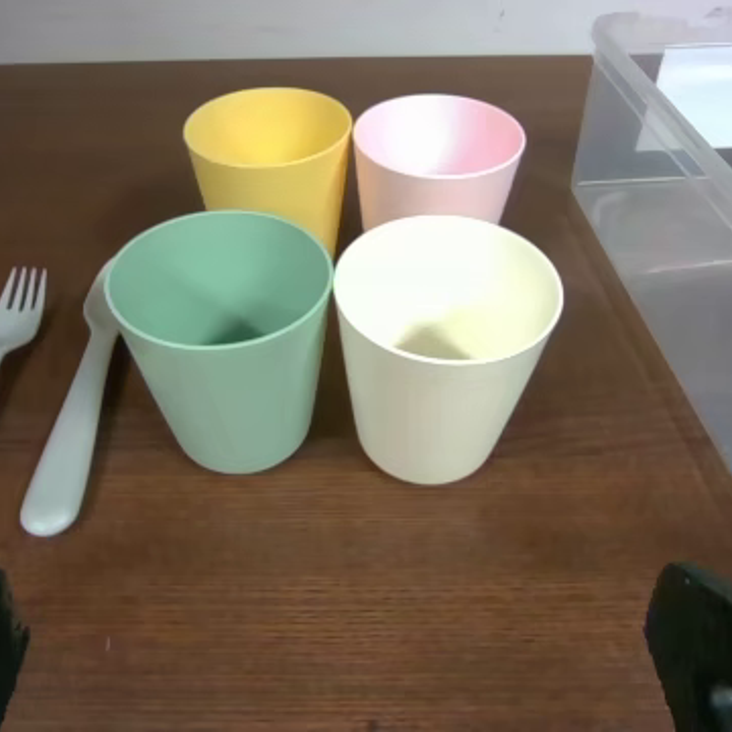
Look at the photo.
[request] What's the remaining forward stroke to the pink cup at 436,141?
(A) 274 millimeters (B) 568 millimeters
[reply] A
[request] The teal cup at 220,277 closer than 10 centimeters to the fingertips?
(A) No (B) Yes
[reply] A
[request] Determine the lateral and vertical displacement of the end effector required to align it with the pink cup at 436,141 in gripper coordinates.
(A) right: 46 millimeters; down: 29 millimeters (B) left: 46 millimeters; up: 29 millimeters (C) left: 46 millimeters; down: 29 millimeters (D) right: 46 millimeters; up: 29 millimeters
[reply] D
